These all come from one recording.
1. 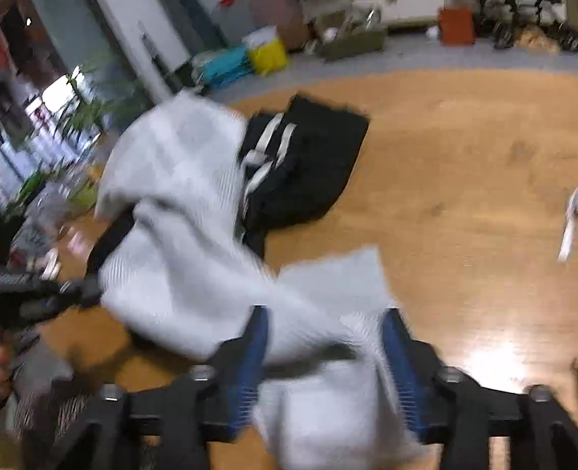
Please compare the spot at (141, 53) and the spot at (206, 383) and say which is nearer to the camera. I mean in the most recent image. spot at (206, 383)
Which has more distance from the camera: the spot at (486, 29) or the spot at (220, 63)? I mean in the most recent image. spot at (220, 63)
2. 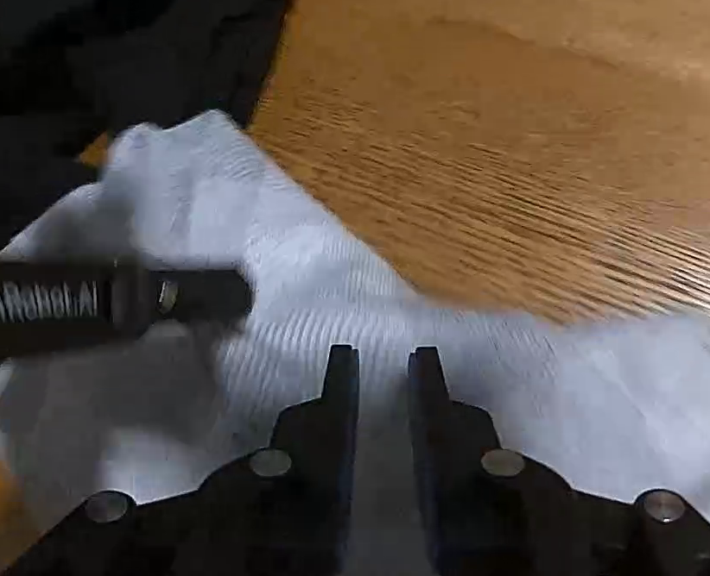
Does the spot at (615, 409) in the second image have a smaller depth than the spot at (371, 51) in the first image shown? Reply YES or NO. YES
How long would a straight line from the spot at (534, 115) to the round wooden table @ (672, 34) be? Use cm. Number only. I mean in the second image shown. 9
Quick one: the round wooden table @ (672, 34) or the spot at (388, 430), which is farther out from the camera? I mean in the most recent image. round wooden table @ (672, 34)
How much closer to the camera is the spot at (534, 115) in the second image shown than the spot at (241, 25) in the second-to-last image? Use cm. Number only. 228
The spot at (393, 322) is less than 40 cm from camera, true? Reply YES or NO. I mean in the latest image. YES
